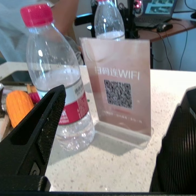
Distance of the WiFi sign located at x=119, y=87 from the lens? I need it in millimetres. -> 254 mm
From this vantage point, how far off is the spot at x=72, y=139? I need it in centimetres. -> 27 cm
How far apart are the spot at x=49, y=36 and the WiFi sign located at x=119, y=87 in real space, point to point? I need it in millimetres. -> 111 mm
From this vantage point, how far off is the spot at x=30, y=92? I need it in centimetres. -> 46 cm
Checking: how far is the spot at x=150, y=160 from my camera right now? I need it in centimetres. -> 24 cm
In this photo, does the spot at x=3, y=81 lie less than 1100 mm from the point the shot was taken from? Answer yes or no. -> yes
